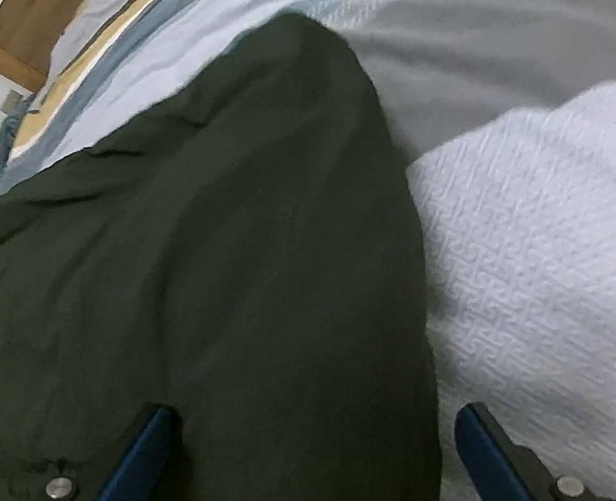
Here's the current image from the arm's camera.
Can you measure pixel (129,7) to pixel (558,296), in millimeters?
1254
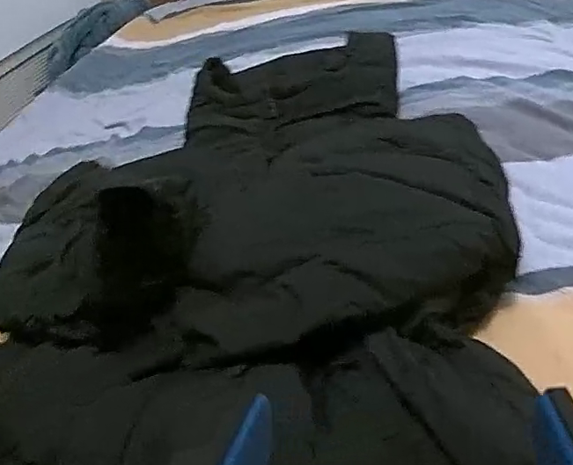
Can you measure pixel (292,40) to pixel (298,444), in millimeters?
1024
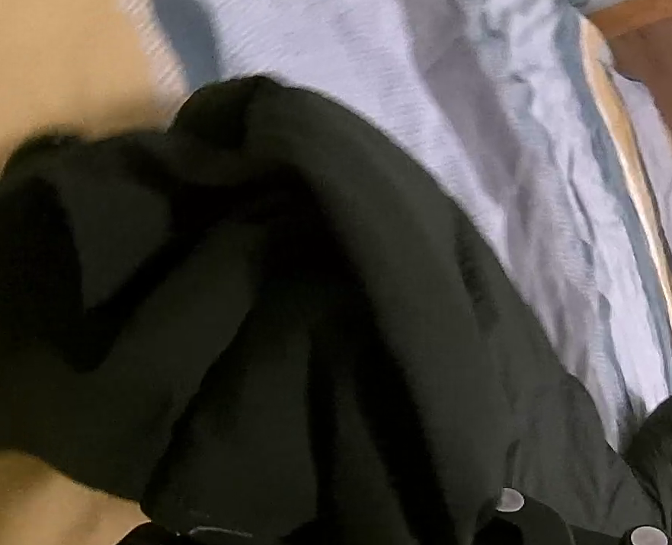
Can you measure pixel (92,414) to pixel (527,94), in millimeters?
529
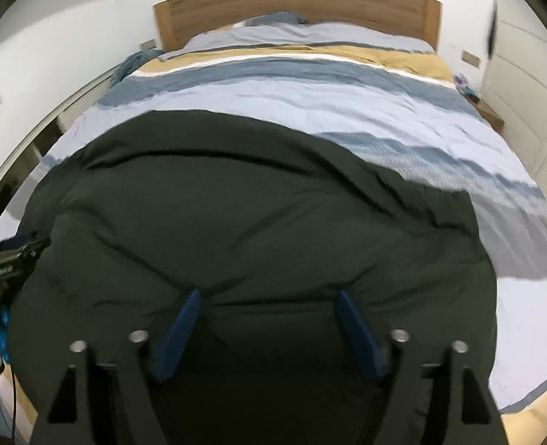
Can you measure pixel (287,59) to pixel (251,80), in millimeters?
286
